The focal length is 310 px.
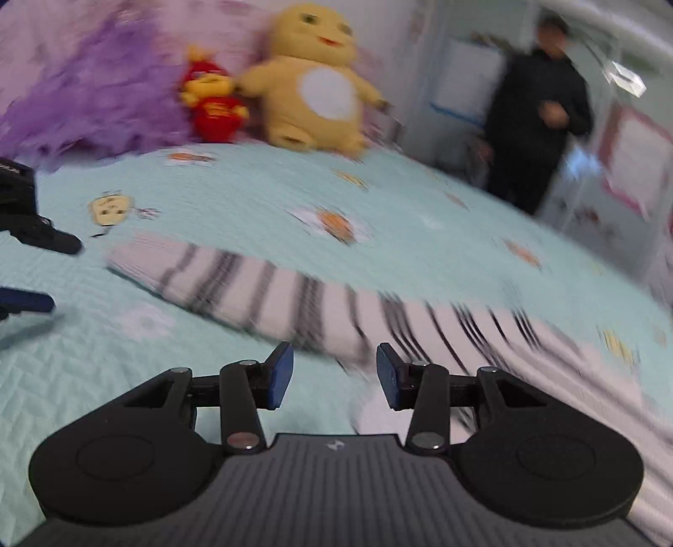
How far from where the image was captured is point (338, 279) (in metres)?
0.356

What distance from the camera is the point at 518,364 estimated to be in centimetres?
28.4

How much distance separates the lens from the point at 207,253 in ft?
1.016

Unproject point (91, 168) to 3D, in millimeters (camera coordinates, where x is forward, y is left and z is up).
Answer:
(445, 481, 209)

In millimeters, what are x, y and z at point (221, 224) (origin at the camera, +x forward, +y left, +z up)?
(396, 157, 68)

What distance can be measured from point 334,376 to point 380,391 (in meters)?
0.039

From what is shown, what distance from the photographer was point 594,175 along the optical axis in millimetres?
1448

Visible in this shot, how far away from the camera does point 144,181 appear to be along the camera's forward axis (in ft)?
1.493

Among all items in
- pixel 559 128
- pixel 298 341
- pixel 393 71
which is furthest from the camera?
pixel 393 71

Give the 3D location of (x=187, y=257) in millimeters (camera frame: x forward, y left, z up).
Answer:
(295, 154, 18)

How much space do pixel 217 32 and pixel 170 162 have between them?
0.604 meters

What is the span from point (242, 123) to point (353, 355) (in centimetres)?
82.0

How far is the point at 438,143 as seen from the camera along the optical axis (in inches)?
81.98

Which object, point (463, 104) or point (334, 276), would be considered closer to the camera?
point (334, 276)

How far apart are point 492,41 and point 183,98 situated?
210.1cm

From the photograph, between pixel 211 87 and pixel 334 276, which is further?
pixel 211 87

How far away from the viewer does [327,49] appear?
872mm

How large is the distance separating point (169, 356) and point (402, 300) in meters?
0.237

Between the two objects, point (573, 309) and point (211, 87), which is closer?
point (573, 309)

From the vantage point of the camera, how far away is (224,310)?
25.1 cm

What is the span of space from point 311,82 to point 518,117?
98.2 cm

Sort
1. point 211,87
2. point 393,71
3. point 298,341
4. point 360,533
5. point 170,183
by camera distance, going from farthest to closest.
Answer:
1. point 393,71
2. point 211,87
3. point 170,183
4. point 298,341
5. point 360,533

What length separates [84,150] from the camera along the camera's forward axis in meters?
0.456
